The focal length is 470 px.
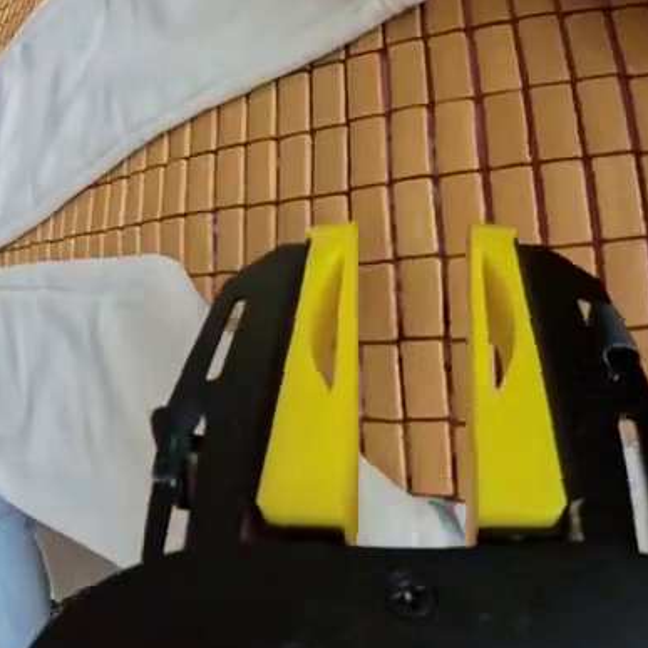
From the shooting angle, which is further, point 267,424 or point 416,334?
point 416,334

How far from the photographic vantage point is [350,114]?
20.8 centimetres

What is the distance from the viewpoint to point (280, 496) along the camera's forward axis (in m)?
0.069

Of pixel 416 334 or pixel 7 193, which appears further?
pixel 7 193

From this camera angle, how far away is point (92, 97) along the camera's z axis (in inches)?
11.89

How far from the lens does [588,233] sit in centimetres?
15.7

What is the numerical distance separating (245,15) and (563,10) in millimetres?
176

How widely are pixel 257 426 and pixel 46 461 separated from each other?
0.354 metres

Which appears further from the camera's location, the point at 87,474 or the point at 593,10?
the point at 87,474

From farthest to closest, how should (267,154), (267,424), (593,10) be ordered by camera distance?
(267,154) > (593,10) > (267,424)

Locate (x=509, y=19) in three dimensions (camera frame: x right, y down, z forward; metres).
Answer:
(0.079, -0.133, 0.166)

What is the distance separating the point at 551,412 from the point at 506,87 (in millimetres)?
156

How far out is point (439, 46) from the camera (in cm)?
18.3

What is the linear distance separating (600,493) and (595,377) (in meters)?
0.021

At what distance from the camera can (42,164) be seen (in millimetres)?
337

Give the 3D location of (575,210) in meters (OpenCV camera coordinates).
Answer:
(0.096, -0.041, 0.159)

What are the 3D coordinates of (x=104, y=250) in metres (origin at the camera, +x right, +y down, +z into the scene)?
(-0.150, -0.044, 0.305)

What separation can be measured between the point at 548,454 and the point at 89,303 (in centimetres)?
30.7

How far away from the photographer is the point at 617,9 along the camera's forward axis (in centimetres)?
14.2

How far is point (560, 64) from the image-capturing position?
0.157 meters

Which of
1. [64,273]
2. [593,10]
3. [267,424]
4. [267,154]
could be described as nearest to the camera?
[267,424]

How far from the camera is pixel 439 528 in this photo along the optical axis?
19.1 centimetres
